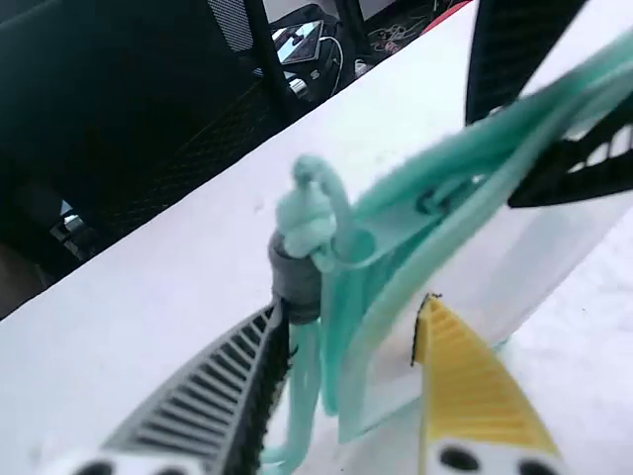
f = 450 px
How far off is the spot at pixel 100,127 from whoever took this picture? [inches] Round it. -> About 28 in
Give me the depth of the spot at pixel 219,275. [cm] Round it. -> About 43 cm
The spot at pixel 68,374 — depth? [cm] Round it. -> About 40 cm
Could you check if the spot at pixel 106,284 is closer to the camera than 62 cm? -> Yes
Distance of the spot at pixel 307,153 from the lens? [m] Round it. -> About 0.53 m
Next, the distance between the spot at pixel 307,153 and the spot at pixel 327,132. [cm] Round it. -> About 5 cm
